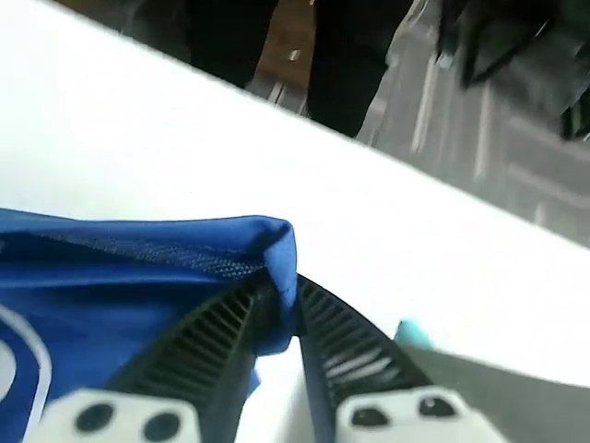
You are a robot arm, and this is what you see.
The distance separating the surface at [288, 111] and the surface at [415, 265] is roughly 95.3cm.
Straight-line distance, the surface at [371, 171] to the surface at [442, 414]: 24.5cm.
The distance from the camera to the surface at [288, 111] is 116.7cm.
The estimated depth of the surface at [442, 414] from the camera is 7.4cm.
